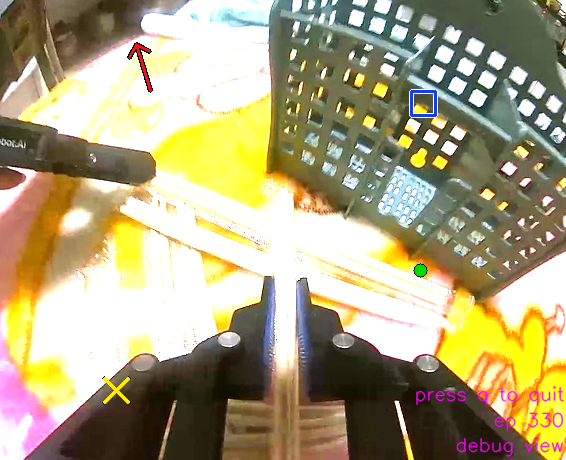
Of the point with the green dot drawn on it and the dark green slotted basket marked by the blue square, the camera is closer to the dark green slotted basket marked by the blue square.
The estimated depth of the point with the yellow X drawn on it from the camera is 5.3 centimeters.
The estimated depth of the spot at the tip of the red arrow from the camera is 30.3 centimeters.
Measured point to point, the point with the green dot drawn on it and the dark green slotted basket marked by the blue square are 10.0 centimeters apart.
